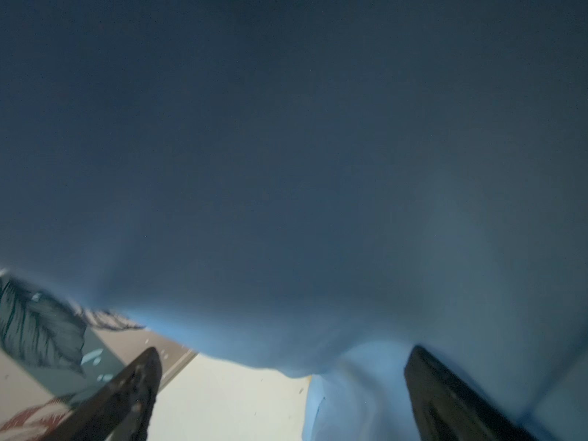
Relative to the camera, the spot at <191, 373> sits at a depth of 44.8 centimeters.
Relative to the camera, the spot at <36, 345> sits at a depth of 33.7 centimeters.
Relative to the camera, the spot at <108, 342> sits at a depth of 40.8 centimeters.
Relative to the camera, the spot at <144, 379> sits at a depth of 8.3 centimeters.
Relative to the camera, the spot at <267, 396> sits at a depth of 39.9 centimeters.
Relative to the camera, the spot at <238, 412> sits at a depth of 38.7 centimeters.
